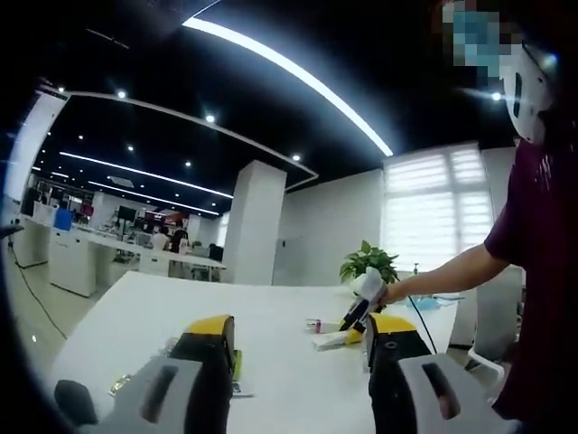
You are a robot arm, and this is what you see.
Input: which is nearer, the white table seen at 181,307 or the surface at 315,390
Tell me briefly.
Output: It looks like the surface at 315,390 is nearer.
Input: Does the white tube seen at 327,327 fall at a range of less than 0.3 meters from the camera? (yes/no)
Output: No
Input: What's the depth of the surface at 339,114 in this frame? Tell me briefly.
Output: Somewhere near 2.19 meters.
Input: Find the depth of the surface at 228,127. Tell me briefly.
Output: Roughly 2.54 meters from the viewpoint.
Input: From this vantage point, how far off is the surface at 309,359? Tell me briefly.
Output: The depth is 0.33 meters.
